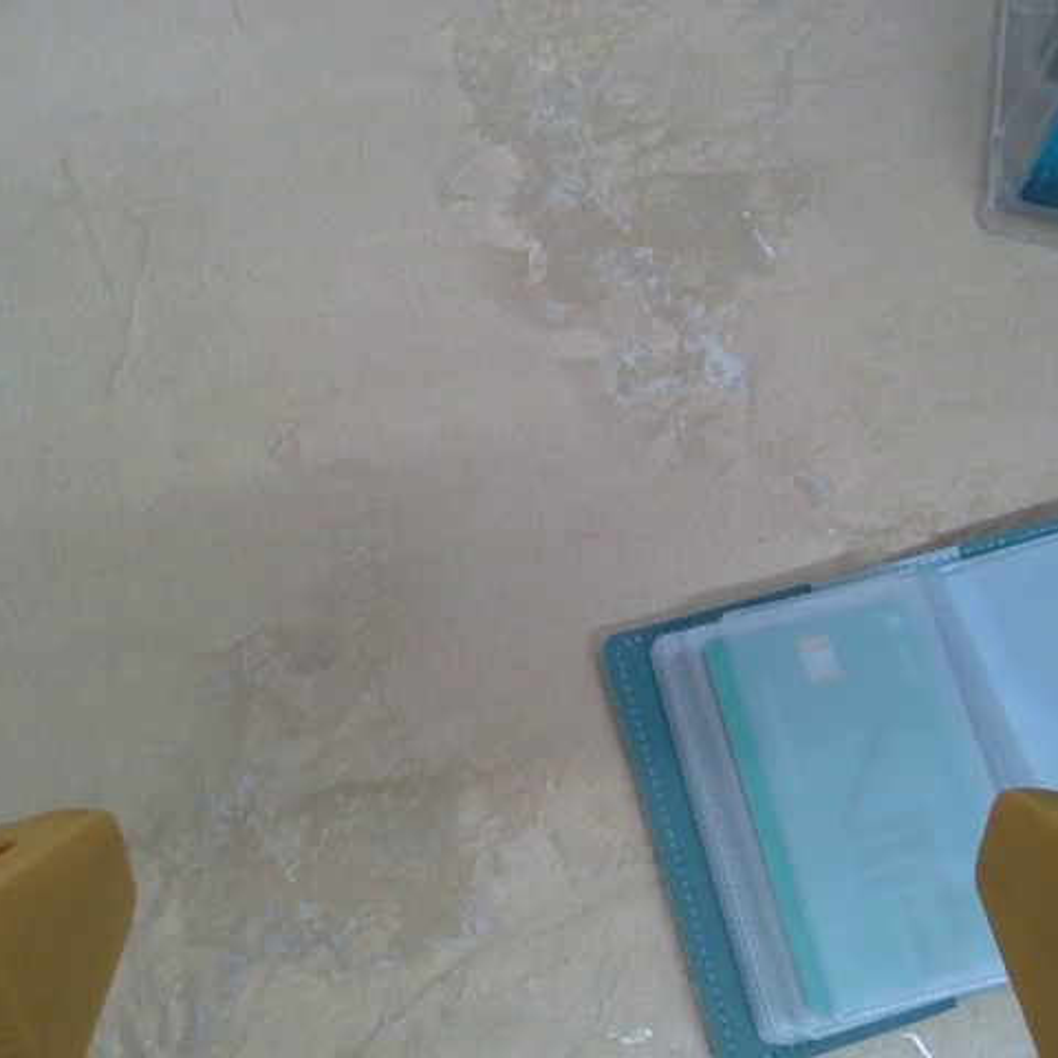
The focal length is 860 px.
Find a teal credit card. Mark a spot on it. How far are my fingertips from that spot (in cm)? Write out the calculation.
Where the fingertips would meet: pixel (545, 836), depth ~ 9.4 cm
Teal credit card: pixel (867, 783), depth ~ 20.4 cm
Ahead = object depth - fingertip depth = 20.4 - 9.4 = 11.0 cm
Right of the fingertips ~ 7.8 cm
Down from the fingertips ~ 2.8 cm
Straight-line distance = sqrt(ahead**2 + right**2 + down**2) = sqrt(11.0**2 + 7.8**2 + 2.8**2) = 13.8 cm
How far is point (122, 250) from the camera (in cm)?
24.6
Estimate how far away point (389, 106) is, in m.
0.267
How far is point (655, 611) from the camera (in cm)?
22.6
